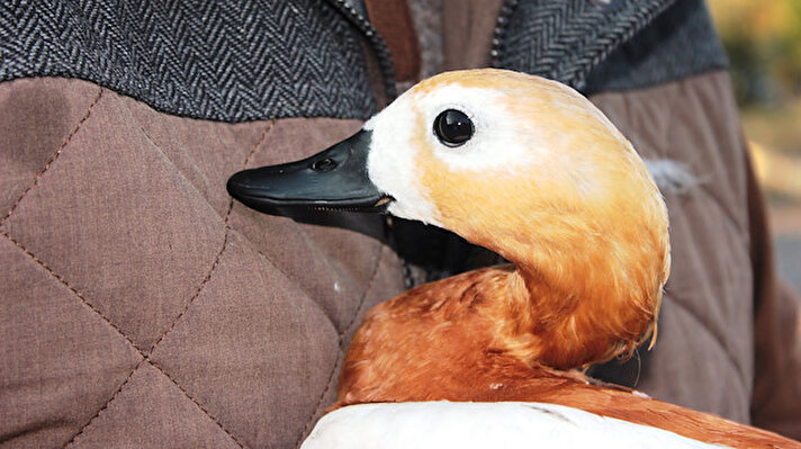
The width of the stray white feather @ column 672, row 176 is 0.011 metres.
